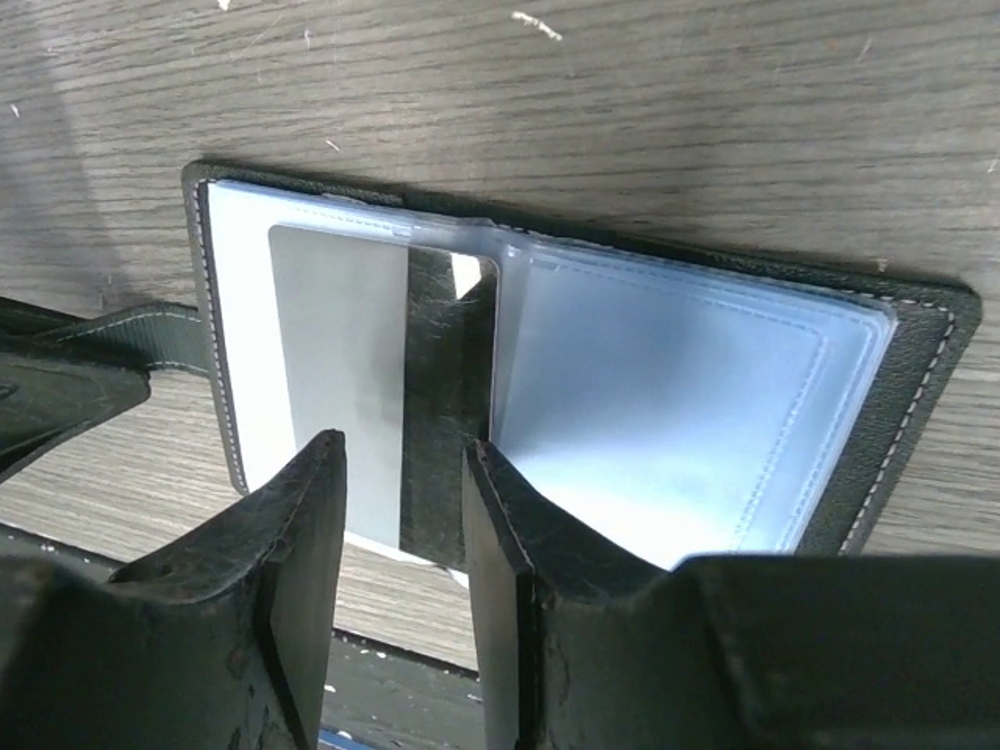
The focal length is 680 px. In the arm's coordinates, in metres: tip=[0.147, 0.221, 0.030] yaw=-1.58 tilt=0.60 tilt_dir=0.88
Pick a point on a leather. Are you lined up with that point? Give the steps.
Leather: pixel (939, 305)
Going straight down, the gripper lands at: (429, 424)
Error right in the image ~ 0.088 m
Error up in the image ~ 0.046 m
Image right, in the arm's axes = (cos(yaw), sin(yaw)) = (cos(-1.58), sin(-1.58)) = (-0.009, -1.000)
Image up, in the arm's axes = (-sin(yaw), cos(yaw)) = (1.000, -0.009)
Move = error right * image right + error up * image up = 0.088 * (-0.009, -1.000) + 0.046 * (1.000, -0.009) = (0.045, -0.088) m
Target = tip + move = (0.147, 0.221) + (0.045, -0.088) = (0.192, 0.133) m
Distance to move = sqrt(0.045**2 + (-0.088)**2) = 0.099 m
Lined up (within 0.02 m)? 0.099 >= 0.02, so no
